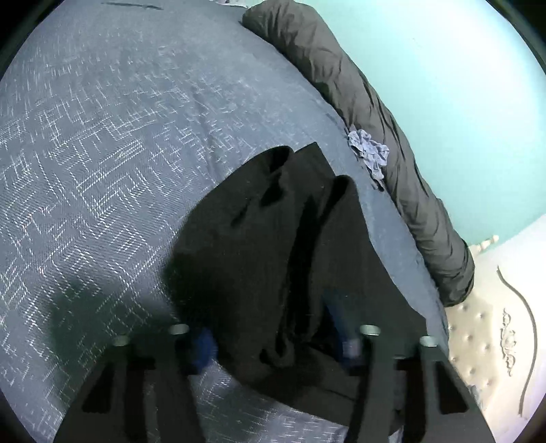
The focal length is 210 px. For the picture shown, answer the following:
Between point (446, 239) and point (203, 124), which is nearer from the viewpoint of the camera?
point (203, 124)

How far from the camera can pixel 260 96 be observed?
0.883 feet

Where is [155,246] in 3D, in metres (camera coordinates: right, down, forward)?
(-0.060, 0.008, 0.095)

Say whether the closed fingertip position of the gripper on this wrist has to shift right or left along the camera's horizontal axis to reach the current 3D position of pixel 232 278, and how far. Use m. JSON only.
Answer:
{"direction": "left", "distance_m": 0.020}

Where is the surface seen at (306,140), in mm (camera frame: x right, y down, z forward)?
(52, -143, 305)

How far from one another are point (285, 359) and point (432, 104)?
1172 mm

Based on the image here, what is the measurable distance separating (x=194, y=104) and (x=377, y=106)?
773mm

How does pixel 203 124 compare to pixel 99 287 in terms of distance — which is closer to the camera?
pixel 99 287

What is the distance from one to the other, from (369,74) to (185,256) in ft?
3.522

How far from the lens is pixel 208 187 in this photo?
13.5 centimetres

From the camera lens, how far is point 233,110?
19.8 cm

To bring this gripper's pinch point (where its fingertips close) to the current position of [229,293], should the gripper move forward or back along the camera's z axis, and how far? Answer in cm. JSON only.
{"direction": "back", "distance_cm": 3.2}

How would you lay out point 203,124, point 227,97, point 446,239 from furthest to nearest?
point 446,239, point 227,97, point 203,124

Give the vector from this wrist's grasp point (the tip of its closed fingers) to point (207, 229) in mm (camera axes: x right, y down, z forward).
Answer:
(-35, -36, -22)

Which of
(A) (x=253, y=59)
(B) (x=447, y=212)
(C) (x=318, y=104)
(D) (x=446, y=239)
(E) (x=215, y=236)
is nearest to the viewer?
(E) (x=215, y=236)

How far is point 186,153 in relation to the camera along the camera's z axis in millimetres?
130

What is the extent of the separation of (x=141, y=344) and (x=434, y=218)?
40.73 inches

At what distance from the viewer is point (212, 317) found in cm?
9.3

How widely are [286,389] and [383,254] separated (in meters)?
0.354

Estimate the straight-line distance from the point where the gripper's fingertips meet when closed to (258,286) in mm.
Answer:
24

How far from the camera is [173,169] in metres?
0.118

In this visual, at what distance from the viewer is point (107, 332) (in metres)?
0.063

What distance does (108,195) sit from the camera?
8.2 cm

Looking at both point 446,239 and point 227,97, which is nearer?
point 227,97

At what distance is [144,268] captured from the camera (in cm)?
8.7

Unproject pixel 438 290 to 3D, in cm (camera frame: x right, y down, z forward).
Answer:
(90.1, 32.2, 85.6)

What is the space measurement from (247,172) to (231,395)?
147mm
